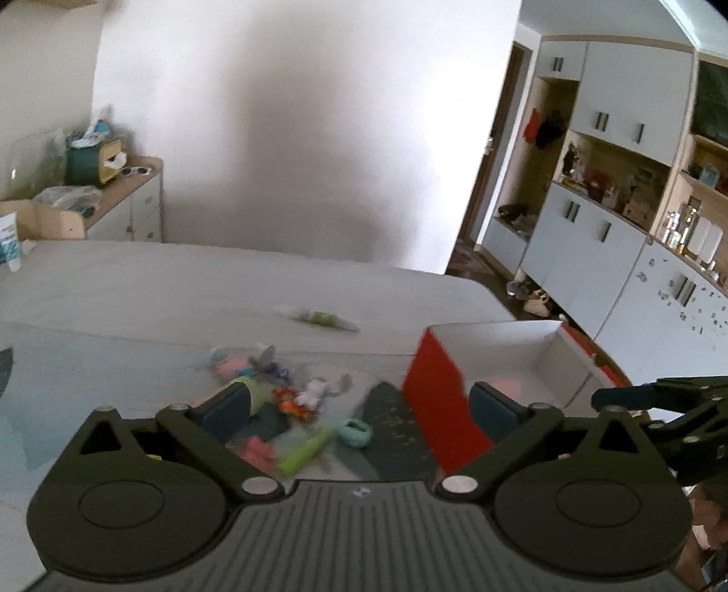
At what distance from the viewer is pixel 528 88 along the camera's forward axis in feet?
7.66

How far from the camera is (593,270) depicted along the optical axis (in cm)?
188.1

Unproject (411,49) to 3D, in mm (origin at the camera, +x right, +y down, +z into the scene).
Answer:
(184, -943, 1003)

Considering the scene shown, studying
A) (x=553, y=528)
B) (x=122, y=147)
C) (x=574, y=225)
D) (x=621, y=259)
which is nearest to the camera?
(x=553, y=528)

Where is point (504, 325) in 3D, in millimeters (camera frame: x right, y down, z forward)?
(203, 34, 450)

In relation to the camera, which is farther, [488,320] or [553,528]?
[488,320]

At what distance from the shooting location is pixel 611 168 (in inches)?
75.30

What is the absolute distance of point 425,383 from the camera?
1.281 feet

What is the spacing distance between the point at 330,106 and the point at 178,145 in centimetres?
58.9

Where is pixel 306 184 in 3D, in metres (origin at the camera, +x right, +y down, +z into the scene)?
(-0.215, -0.450, 1.240)

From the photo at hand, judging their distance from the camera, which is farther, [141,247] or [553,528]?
[141,247]

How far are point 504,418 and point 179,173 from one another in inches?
53.09

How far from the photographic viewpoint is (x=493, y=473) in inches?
2.42

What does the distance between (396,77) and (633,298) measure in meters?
1.79

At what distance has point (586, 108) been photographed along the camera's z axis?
1.78 m

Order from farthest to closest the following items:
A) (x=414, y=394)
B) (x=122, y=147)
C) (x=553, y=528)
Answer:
(x=122, y=147)
(x=414, y=394)
(x=553, y=528)

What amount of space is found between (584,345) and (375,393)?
34.1 centimetres

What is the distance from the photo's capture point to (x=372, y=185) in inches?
50.60

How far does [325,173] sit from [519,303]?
6.424ft

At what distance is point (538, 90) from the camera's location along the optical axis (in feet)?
7.70

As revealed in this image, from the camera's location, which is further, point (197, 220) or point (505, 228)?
point (505, 228)

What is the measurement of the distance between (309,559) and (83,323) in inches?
21.56

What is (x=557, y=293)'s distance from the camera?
2.22 meters
